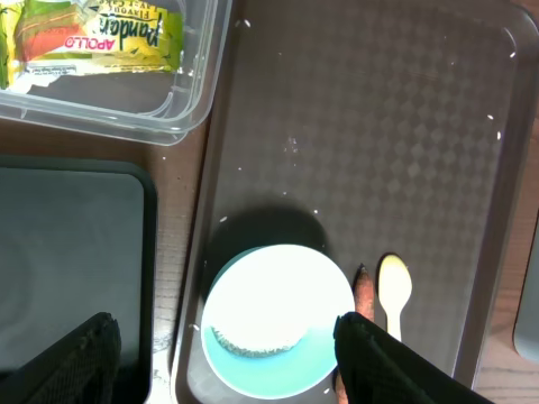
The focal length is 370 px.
1. Left or right: which way must the jaws travel to line up with the black tray at (x=9, y=239)? Answer in a sentence.
The side of the gripper that the black tray at (x=9, y=239) is on is the left.
2. Tell me how much farther the gripper must advance to line up with the black tray at (x=9, y=239). Roughly is fine. Answer in a sentence.
The along-axis distance from the fingertips to the black tray at (x=9, y=239) works out to 0.16 meters.
